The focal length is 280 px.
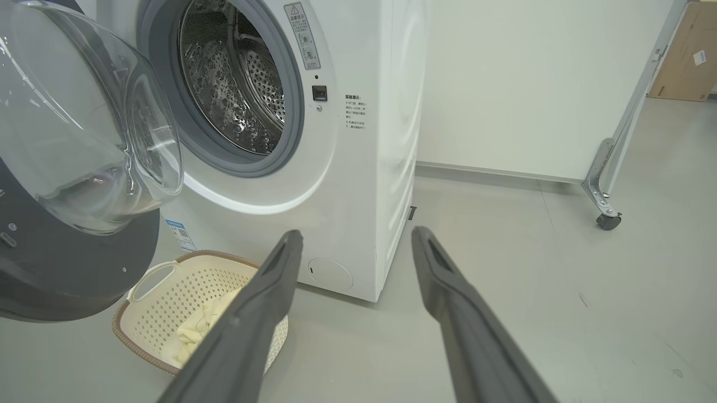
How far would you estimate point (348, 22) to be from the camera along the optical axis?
32.4cm

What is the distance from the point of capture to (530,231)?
33.12 inches

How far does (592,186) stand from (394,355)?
89.1cm

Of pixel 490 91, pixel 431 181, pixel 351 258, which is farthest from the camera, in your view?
pixel 431 181

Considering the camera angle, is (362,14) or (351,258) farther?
(351,258)

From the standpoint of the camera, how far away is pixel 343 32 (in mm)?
332

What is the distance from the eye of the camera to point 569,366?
51.3 cm

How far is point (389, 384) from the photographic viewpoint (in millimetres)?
500

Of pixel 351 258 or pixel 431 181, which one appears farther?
pixel 431 181

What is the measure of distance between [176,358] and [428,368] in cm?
47.6

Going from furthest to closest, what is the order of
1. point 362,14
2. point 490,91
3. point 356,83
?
point 490,91
point 356,83
point 362,14

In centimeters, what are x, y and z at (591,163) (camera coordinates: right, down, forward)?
(78.8, -12.5, 91.3)

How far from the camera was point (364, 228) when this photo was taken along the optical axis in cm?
49.7

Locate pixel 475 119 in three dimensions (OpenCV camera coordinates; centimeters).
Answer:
(39.6, -27.0, 92.7)

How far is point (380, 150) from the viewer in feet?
1.346

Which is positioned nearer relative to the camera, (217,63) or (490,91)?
(217,63)

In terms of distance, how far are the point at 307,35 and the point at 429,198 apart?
758mm

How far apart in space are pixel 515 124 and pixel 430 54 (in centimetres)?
35.8

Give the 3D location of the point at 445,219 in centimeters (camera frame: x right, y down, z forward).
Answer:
(28.8, 6.2, 90.4)

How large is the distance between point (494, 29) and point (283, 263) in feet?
3.121

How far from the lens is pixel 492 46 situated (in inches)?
31.63

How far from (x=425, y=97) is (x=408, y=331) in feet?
2.342

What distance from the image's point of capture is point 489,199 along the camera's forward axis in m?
0.991
